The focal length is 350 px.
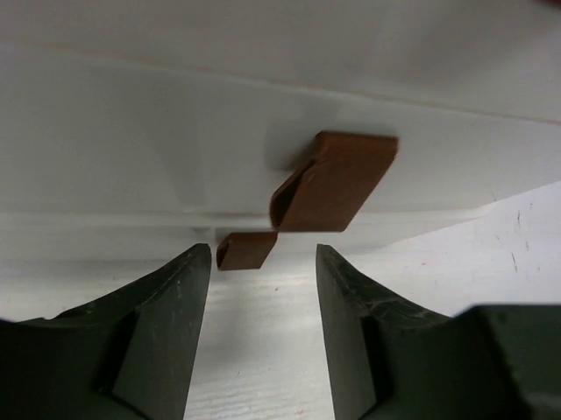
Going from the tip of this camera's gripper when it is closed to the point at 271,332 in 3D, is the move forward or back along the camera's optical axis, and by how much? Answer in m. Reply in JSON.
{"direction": "forward", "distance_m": 0.046}

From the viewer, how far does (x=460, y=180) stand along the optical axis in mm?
116

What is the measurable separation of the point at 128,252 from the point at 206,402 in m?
0.087

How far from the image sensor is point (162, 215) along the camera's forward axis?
0.109m

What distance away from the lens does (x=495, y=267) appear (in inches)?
10.71

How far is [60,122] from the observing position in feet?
0.197

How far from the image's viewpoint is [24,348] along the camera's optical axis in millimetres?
44

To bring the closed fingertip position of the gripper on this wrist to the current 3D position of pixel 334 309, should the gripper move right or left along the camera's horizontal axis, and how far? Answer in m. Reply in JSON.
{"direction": "right", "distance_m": 0.023}

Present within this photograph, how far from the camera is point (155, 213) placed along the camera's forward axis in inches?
4.18

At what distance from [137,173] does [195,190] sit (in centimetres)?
1.7

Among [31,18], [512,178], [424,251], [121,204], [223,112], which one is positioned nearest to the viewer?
[31,18]

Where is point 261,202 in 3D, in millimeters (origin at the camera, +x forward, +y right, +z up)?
(110, -4, 3)

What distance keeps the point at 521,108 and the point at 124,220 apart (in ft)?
0.359

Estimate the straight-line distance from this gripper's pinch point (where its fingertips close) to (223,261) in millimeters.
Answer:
19

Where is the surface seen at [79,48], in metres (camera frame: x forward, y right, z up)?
(0.046, -0.026, 0.022)

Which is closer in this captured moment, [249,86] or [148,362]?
[249,86]

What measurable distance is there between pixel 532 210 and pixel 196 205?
1.075ft

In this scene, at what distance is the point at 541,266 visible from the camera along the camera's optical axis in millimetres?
291

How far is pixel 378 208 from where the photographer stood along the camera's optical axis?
13.9 cm

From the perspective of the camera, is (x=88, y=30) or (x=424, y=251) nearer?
(x=88, y=30)

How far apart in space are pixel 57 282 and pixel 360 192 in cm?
15.4

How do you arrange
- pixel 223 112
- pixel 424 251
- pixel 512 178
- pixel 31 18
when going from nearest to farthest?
pixel 31 18
pixel 223 112
pixel 512 178
pixel 424 251

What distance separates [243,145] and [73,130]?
0.106 feet

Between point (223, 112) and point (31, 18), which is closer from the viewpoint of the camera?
point (31, 18)

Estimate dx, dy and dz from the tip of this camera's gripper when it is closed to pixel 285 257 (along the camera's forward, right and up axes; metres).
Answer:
(0.061, 0.012, -0.010)

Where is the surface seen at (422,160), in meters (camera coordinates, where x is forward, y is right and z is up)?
(0.094, 0.041, 0.015)

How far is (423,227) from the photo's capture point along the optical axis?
0.175 metres
